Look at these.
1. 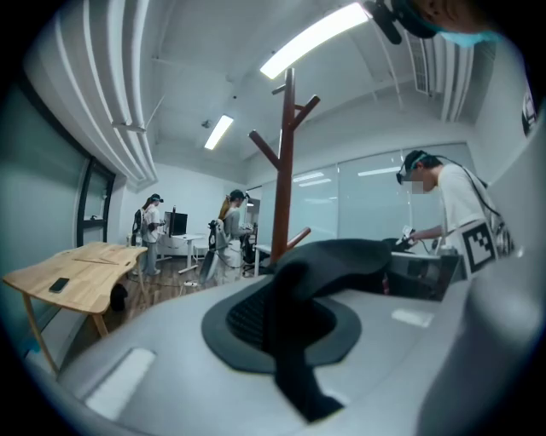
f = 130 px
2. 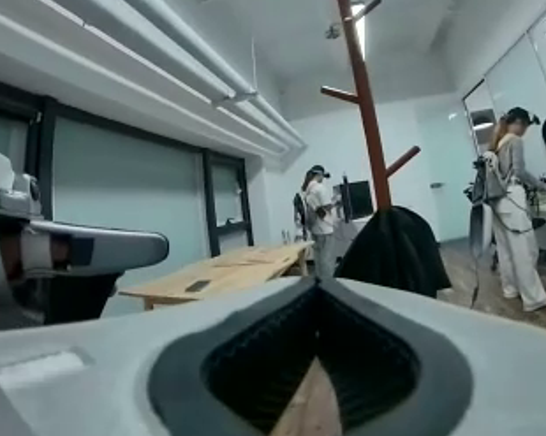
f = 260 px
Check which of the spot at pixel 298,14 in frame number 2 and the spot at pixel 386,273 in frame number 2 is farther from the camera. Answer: I think the spot at pixel 298,14 in frame number 2.
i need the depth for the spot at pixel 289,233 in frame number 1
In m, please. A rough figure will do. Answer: The camera is 2.9 m from the spot at pixel 289,233 in frame number 1.
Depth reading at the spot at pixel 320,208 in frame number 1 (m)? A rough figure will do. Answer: 2.4 m.
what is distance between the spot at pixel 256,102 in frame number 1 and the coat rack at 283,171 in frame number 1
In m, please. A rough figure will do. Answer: They're about 2.8 m apart.
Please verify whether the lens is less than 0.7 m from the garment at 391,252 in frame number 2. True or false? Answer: true
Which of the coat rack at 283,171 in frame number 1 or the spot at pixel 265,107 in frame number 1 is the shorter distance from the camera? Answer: The coat rack at 283,171 in frame number 1 is the nearer one.
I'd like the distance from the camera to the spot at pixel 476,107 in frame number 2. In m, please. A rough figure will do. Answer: Depth: 3.3 m.
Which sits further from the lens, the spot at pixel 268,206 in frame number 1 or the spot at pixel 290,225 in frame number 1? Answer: The spot at pixel 268,206 in frame number 1 is further.
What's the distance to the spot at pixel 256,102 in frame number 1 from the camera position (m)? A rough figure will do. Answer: Maybe 2.1 m.
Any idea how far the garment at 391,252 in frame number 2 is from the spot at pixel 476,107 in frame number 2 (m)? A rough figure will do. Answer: Best guess: 4.5 m.
